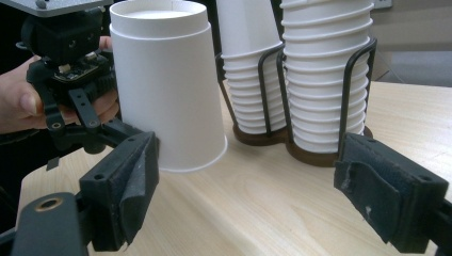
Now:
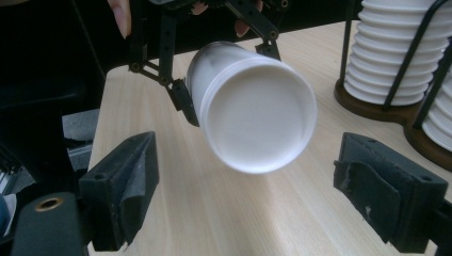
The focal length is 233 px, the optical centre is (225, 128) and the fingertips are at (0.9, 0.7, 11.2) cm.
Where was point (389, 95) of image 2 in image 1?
[267, 124]
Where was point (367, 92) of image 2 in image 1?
[253, 126]
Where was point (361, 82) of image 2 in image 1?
[246, 121]
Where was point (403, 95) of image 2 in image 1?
[275, 122]
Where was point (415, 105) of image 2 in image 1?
[286, 127]
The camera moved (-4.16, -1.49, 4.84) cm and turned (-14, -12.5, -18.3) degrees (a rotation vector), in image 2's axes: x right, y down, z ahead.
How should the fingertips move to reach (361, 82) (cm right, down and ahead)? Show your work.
Match in image 1: (246, 121)
Lens distortion: small
With the camera's turn undone = (246, 121) rotated by (14, 12.5, 18.3) degrees = (311, 78)
Disparity in x = 311 − 361 = -50 px
Pixels from centre = 311 − 225 = 86 px
Depth = (focal length × move right − pixels from centre × move ahead) / disparity = (233 × (-4.16) − 86 × 4.84) / (-50) = (-969.28 − 416.24) / (-50) = -1385.52 / (-50) = 27.7 cm
Right of the camera ≈ 16.4 cm
Down from the camera ≈ -5.4 cm
From the fingertips = (right, down, depth) − fingertips = (16.4, -5.4, 27.7) − (0.9, 0.7, 11.2) = (15.5, -6.1, 16.5) cm
Between the fingers? no
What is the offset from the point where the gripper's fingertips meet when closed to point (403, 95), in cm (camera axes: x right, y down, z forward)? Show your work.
Match in image 1: (275, 122)
Lens distortion: small
With the camera's turn undone = (275, 122) rotated by (14, 12.5, 18.3) degrees = (342, 88)
Disparity in x = 342 − 403 = -61 px
Pixels from centre = 342 − 225 = 117 px
Depth = (focal length × move right − pixels from centre × move ahead) / disparity = (233 × (-4.16) − 117 × 4.84) / (-61) = (-969.28 − 566.28) / (-61) = -1535.56 / (-61) = 25.2 cm
Right of the camera ≈ 19.5 cm
Down from the camera ≈ -3.6 cm
From the fingertips = (right, down, depth) − fingertips = (19.5, -3.6, 25.2) − (0.9, 0.7, 11.2) = (18.6, -4.3, 14.0) cm
Between the fingers? no
